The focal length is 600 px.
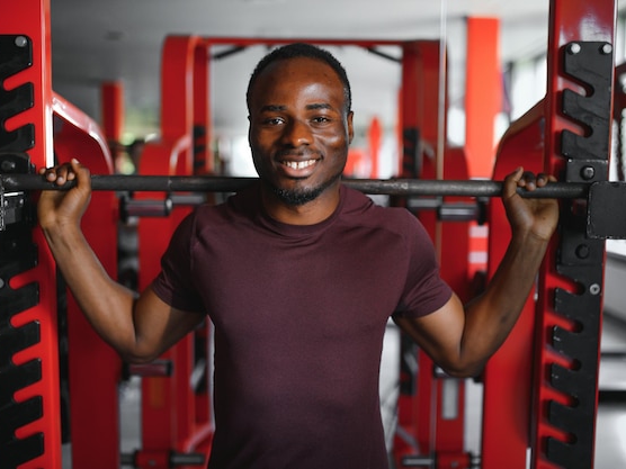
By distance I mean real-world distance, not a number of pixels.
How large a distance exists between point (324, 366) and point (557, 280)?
0.55 meters

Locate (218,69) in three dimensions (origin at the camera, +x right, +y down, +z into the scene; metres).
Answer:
(-1.67, -2.94, 10.68)

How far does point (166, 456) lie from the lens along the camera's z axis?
2303 millimetres

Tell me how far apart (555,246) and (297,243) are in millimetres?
565

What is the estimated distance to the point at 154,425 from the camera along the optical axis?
7.82ft

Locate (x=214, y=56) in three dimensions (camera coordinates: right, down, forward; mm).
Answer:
(-516, -932, 3149)

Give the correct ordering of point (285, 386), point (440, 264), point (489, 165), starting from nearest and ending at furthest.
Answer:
point (285, 386)
point (440, 264)
point (489, 165)

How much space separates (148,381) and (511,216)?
5.46 ft

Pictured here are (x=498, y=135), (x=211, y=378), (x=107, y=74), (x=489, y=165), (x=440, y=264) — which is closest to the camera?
(x=440, y=264)

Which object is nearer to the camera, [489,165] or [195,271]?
[195,271]

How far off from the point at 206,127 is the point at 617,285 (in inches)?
184

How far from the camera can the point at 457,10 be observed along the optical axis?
6640 millimetres

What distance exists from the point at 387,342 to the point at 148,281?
9.95 ft

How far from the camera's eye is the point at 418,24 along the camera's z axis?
7.27 meters

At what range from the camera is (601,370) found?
433 centimetres

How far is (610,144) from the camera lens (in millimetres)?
1292

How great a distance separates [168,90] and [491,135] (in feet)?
16.2

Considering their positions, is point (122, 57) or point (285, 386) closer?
point (285, 386)

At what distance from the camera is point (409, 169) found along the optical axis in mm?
3043

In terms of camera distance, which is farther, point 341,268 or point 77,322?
point 77,322

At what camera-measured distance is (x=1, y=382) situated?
1277mm

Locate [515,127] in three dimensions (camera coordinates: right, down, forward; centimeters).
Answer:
(52, -27, 153)

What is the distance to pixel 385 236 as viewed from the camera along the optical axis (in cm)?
127
